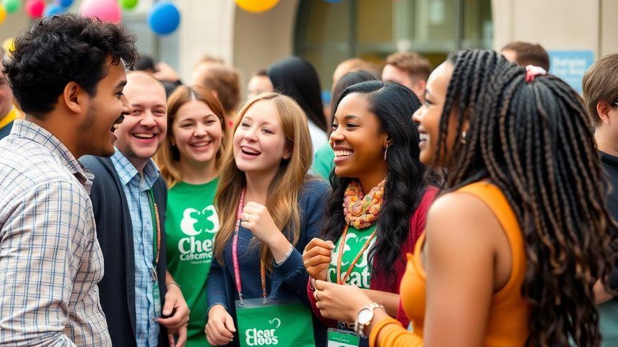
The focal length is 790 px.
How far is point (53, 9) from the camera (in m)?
9.633
